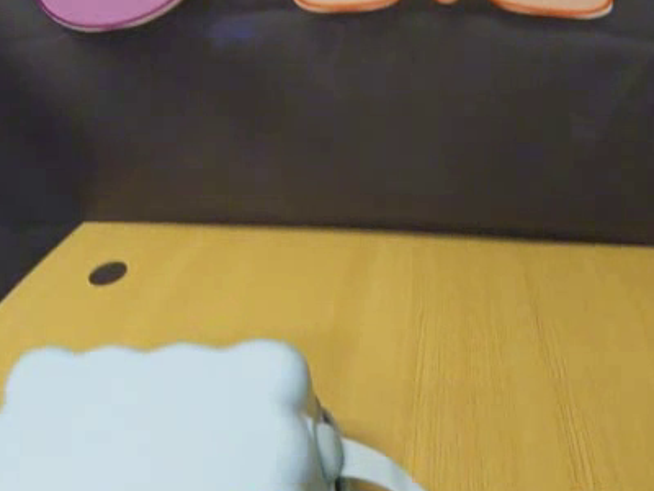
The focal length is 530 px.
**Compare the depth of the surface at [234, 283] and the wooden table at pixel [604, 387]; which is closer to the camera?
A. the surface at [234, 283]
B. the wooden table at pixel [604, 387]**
B

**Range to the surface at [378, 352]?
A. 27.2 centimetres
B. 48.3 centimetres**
B

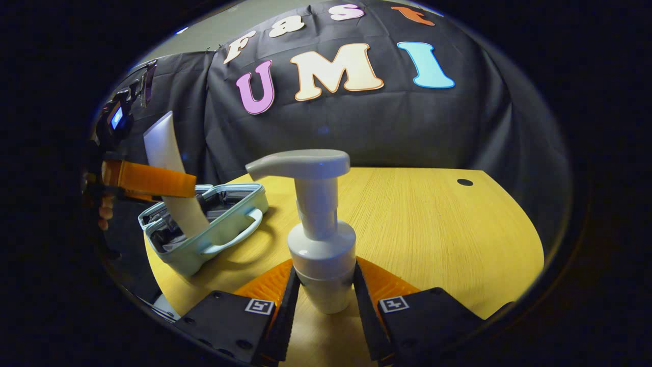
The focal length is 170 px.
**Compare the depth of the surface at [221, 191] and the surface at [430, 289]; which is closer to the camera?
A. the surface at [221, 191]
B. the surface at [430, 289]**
B

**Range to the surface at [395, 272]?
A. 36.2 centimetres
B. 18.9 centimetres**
B

